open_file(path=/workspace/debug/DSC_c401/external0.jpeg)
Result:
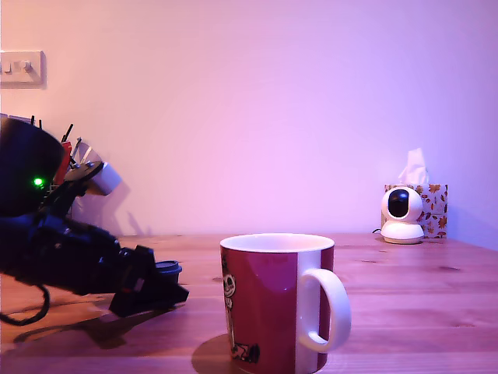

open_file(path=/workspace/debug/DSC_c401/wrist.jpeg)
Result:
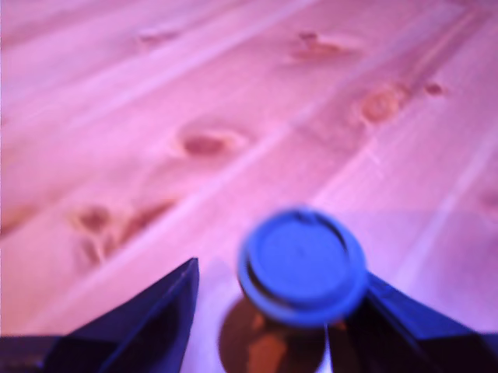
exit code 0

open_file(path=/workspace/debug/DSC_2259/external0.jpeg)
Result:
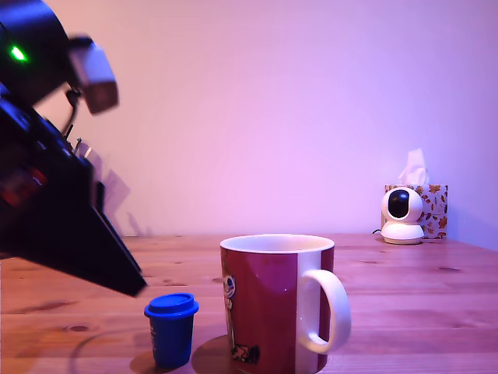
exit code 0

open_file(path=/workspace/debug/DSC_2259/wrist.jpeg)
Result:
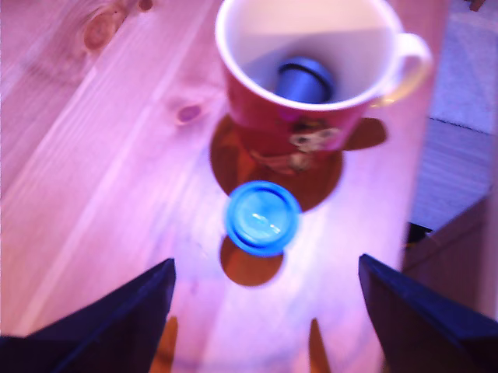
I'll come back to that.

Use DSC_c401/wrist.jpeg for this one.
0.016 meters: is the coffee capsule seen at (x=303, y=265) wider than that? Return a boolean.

True

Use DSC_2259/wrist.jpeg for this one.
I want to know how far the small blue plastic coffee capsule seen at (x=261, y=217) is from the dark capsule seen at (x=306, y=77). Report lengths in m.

The distance of the small blue plastic coffee capsule seen at (x=261, y=217) from the dark capsule seen at (x=306, y=77) is about 0.089 meters.

